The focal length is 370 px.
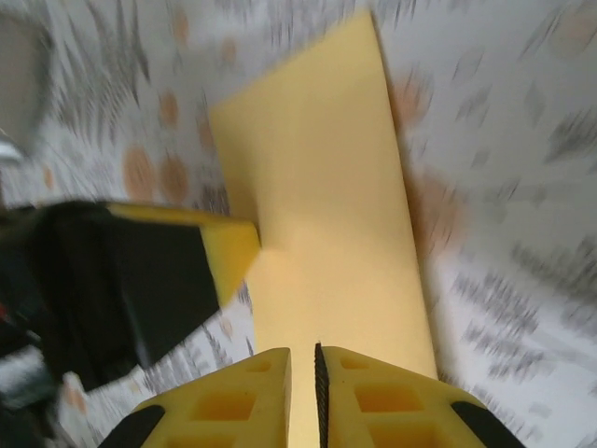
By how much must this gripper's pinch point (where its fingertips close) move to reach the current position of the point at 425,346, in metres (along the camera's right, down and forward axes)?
(0.043, 0.008, 0.036)

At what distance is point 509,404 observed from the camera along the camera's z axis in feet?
0.374

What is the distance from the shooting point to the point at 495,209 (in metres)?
0.108

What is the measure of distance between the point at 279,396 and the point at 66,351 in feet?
0.308

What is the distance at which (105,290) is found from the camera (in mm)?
127

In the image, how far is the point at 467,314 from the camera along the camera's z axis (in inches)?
4.65

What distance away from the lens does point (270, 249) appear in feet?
0.560

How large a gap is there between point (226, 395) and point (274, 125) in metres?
0.116

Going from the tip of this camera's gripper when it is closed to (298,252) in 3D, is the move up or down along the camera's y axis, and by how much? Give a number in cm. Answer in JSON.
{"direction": "up", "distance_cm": 2.3}

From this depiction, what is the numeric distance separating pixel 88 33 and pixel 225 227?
21.0 cm

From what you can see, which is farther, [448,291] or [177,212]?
[177,212]

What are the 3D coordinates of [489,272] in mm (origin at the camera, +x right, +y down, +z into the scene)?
(58, 15, 112)

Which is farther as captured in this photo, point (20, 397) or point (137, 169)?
point (137, 169)

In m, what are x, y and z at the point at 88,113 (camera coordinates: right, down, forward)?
(-0.161, -0.083, 0.272)

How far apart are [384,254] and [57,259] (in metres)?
0.114

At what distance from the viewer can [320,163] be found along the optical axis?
0.478ft

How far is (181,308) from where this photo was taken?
5.36 inches

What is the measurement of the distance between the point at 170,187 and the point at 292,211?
95mm

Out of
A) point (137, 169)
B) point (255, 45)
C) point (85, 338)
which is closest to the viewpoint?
point (85, 338)

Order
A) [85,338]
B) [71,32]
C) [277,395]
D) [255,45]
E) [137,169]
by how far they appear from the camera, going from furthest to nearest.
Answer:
[71,32], [137,169], [255,45], [85,338], [277,395]

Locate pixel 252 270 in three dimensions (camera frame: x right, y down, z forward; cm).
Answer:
(-2.4, 2.3, 18.1)

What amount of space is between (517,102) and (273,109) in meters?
0.093

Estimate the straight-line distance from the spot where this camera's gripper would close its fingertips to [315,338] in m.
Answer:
0.070

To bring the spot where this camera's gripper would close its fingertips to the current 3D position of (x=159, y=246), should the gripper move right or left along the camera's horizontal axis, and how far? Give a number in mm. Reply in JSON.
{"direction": "left", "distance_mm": 51}

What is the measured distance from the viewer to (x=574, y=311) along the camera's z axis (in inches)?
3.93

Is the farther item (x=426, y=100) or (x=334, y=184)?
(x=334, y=184)

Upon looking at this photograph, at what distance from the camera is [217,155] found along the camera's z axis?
0.606 ft
